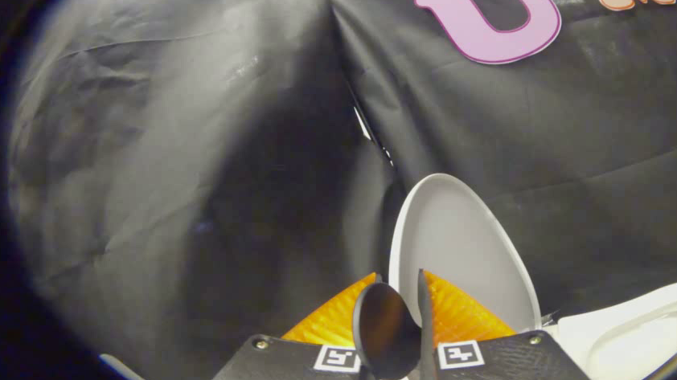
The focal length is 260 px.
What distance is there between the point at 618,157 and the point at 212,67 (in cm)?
88.8

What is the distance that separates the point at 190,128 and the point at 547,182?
2.418ft

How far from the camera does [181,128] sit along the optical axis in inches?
15.72

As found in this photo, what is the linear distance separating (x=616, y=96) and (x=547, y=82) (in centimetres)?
17.2

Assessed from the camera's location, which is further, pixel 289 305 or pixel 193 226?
pixel 289 305

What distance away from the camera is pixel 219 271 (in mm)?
356

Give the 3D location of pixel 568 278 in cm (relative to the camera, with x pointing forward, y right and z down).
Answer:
(44.1, 55.5, 27.9)

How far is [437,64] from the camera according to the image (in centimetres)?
56.1

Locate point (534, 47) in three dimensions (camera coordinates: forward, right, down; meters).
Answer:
(0.373, 0.406, -0.362)

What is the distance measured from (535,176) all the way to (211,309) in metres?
0.699

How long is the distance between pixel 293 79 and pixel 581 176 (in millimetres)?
670

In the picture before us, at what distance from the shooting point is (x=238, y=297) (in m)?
0.364

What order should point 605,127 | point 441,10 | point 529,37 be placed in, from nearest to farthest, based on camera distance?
1. point 605,127
2. point 529,37
3. point 441,10

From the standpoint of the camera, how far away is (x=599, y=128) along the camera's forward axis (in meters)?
0.329

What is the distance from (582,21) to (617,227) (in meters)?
0.558

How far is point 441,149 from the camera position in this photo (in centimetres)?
61.4

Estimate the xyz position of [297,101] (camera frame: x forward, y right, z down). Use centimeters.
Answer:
(49.9, -9.0, -19.9)

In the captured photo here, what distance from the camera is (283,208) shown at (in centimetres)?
45.0

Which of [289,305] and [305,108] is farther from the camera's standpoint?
[305,108]

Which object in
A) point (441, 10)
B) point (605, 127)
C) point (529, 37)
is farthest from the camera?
point (441, 10)

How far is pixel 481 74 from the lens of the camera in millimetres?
492

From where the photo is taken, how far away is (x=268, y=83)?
46.9 centimetres
